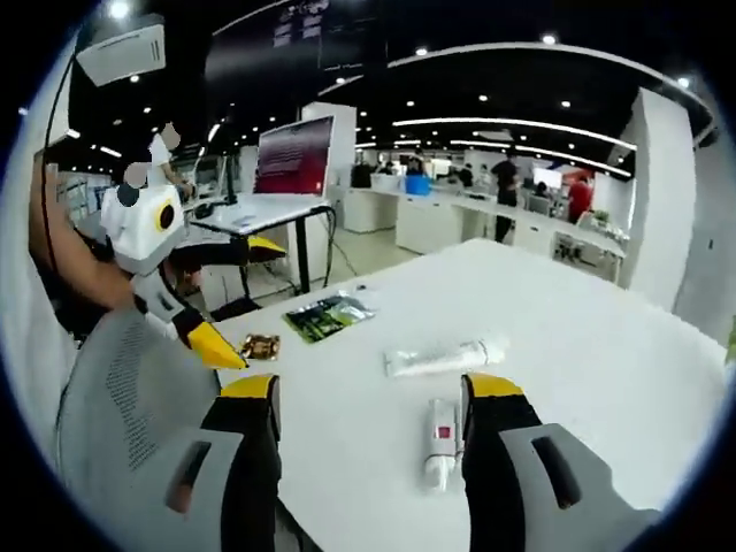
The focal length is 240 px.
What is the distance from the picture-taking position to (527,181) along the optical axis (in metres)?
4.043

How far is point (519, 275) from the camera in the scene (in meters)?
0.687

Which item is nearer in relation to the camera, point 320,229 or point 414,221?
point 320,229

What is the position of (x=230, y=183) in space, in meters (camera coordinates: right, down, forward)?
(-0.840, -0.530, 1.223)

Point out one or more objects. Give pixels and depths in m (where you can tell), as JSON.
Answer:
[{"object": "bottle", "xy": [438, 441], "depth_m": 0.200}, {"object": "mesh chair", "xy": [109, 404]}, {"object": "tube", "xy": [442, 358], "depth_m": 0.330}, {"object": "sachet", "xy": [328, 315], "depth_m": 0.461}, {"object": "small packet", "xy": [260, 344], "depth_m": 0.367}]

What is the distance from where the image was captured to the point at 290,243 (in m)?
1.984

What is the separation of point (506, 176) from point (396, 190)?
5.489 feet

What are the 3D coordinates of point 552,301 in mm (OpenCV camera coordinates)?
(498, 83, 525)

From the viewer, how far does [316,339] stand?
39.0 centimetres

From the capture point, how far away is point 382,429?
241 mm

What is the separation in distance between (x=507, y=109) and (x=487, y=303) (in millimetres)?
4869

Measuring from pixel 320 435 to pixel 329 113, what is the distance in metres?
4.993

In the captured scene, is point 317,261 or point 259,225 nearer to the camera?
point 259,225

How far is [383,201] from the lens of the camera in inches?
150.92

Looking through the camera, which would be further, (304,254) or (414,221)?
(414,221)

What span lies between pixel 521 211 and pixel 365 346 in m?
3.267

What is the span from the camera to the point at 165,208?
151mm

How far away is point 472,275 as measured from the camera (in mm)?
672
